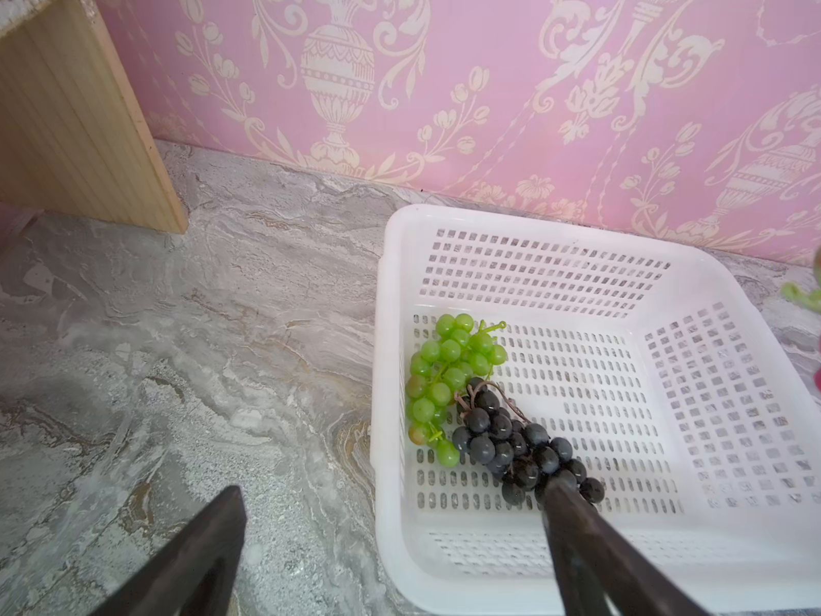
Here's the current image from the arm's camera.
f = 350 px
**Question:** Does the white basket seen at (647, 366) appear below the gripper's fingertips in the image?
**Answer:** no

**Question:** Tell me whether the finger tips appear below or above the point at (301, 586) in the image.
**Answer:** above

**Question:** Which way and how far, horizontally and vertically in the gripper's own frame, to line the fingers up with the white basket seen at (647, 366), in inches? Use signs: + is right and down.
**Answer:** [11.1, 5.7]

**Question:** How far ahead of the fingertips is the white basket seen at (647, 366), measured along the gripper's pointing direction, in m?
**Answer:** 0.251

